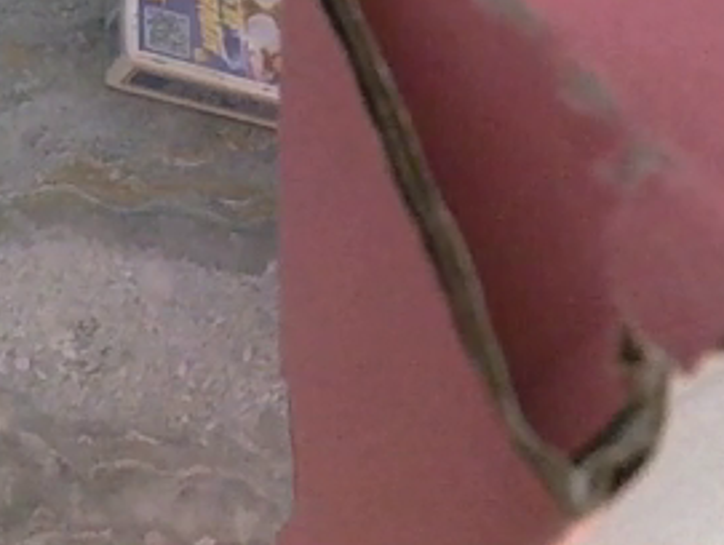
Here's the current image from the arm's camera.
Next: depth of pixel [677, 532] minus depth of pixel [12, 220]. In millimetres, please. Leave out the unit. -113
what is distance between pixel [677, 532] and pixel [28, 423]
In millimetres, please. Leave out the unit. 167
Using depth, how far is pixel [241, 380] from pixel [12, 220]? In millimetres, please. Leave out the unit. 79
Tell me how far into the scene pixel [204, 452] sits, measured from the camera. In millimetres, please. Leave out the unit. 291
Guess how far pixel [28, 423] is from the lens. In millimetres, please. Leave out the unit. 263
